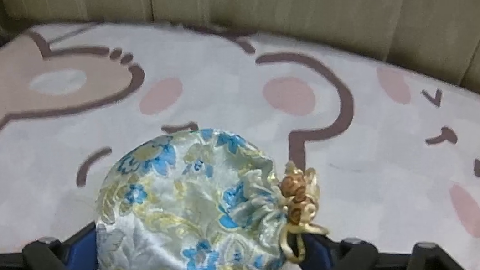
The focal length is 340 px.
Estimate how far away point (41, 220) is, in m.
0.195
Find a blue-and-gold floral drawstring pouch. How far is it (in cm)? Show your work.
Position in the image: (196, 220)
Edge pixels: (96, 226), (317, 209)
Apparent size = √((317 − 96)² + (226 − 209)²) = 222 px
Physical size ≈ 8.0 cm
Distance from the camera = focal length × physical size ÷ apparent size = 340 × 8.0 ÷ 222 = 12.3 cm
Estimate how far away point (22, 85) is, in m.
0.303
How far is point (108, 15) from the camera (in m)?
0.376
